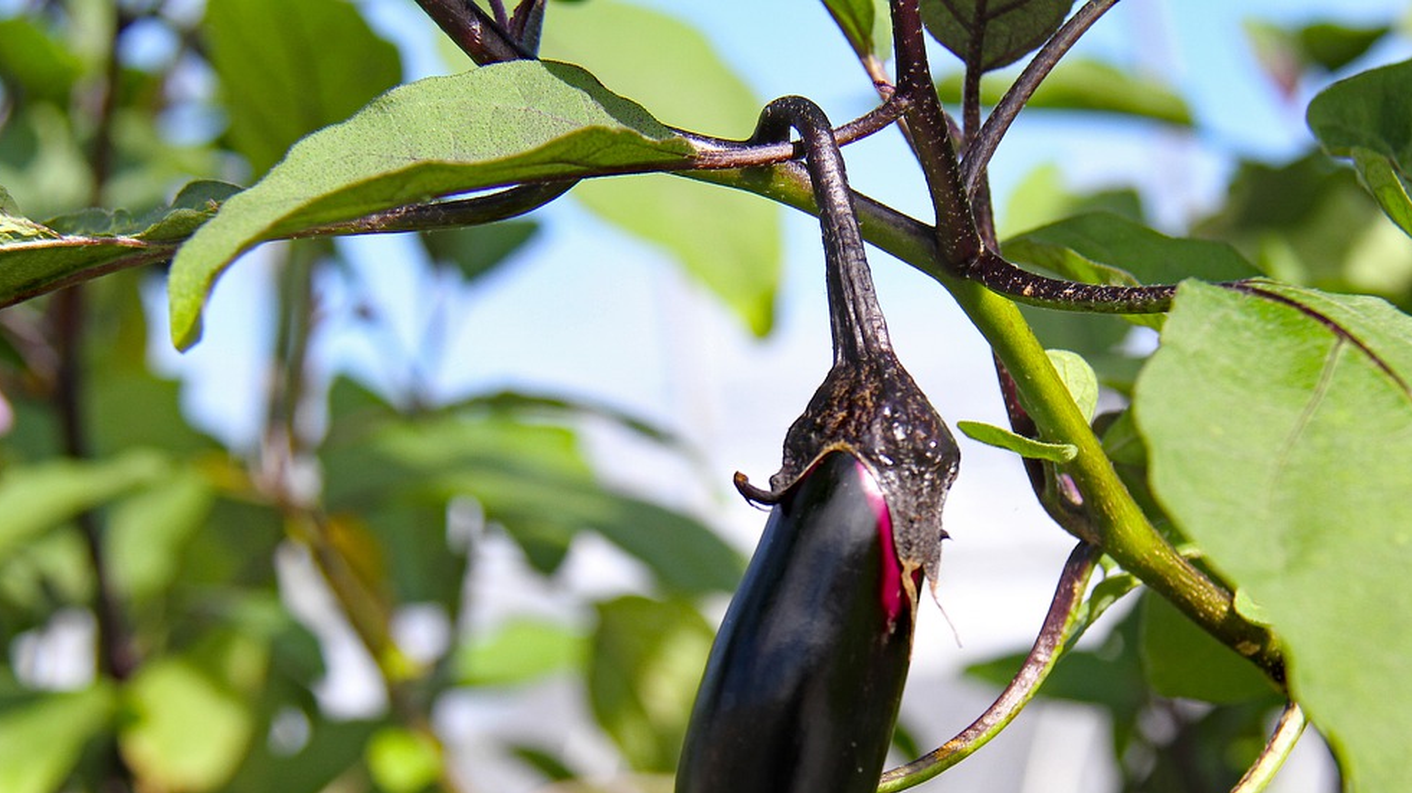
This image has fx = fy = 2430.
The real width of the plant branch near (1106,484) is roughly 0.8cm.
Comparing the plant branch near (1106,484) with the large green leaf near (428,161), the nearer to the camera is the large green leaf.
